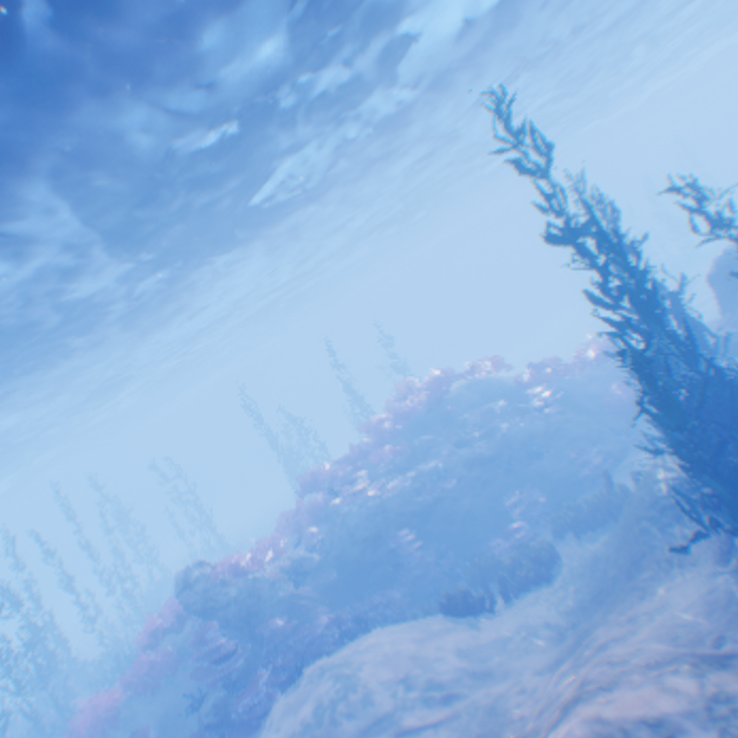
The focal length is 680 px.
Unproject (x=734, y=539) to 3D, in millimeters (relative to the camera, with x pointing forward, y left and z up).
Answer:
(10118, -4708, -2241)

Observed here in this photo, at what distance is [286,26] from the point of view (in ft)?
43.8

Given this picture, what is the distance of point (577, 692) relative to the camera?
23.9ft

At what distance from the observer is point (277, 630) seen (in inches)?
646

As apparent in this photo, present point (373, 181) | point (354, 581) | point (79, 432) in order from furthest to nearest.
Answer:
point (79, 432), point (373, 181), point (354, 581)

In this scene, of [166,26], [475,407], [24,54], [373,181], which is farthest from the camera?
[373,181]

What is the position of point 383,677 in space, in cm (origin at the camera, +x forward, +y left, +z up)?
(1246, -16, -547)

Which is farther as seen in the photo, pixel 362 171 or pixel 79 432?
pixel 79 432

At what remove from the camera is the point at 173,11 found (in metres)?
10.6

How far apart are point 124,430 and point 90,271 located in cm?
5806

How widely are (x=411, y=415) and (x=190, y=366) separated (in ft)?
111

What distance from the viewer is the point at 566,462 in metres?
20.9

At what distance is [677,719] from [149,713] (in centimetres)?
1479

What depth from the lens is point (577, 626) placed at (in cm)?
1250

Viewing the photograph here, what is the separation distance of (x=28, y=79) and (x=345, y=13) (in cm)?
727

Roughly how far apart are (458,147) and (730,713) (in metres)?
31.7

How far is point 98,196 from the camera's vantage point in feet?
49.7

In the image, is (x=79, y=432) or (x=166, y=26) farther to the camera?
(x=79, y=432)

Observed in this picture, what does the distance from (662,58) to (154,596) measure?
149ft

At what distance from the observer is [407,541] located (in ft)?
61.1

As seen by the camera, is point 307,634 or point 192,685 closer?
point 307,634

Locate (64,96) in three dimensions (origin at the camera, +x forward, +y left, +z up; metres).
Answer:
(10.82, 5.22, 4.68)

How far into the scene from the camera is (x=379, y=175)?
99.3ft
